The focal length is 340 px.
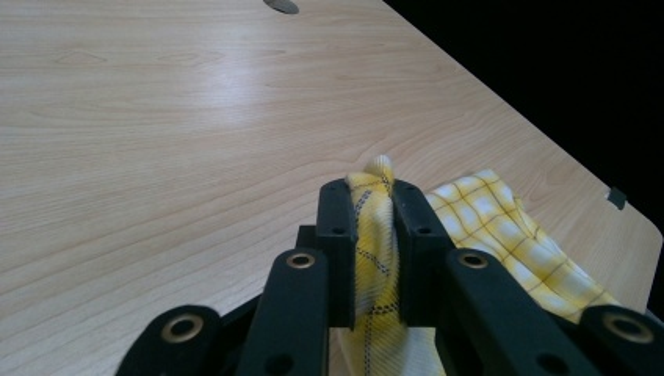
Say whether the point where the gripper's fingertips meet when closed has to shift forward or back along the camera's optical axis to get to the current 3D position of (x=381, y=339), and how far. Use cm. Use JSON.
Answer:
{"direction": "back", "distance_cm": 2.5}

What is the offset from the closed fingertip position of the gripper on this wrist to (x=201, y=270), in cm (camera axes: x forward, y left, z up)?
(7.1, 8.1, -3.7)

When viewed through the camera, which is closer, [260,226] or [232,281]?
[232,281]

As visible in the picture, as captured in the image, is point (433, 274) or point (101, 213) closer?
point (433, 274)

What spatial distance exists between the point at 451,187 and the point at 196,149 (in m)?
0.21

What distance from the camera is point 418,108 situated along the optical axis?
396mm

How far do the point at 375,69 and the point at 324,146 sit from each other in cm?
18.0

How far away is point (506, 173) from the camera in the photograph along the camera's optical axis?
37.6 centimetres

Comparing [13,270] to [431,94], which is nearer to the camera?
[13,270]

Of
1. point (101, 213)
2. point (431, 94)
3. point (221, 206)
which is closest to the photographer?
point (101, 213)

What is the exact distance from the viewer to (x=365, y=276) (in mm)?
87

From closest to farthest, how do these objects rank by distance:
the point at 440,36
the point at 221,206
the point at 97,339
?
the point at 97,339
the point at 221,206
the point at 440,36

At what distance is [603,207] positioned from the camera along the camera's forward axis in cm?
41.1

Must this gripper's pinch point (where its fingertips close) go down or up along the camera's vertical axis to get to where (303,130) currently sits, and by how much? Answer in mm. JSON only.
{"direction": "up", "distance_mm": 57}

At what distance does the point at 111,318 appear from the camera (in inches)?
6.11

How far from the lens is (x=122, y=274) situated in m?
0.17

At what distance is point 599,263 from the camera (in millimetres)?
329

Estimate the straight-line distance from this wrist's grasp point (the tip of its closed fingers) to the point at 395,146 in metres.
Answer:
0.23

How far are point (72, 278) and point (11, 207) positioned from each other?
51mm

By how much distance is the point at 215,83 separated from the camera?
28.9 centimetres

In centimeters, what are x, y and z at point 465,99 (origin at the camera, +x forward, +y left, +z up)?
(46.4, -18.3, 12.2)

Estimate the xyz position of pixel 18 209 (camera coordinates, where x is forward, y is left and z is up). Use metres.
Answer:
(0.170, 0.159, -0.011)

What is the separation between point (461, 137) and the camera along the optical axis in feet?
1.28

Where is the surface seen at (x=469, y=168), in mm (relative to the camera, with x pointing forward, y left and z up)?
(353, -142, 21)

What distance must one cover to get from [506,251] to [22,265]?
1.008 feet

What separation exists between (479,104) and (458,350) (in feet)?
1.53
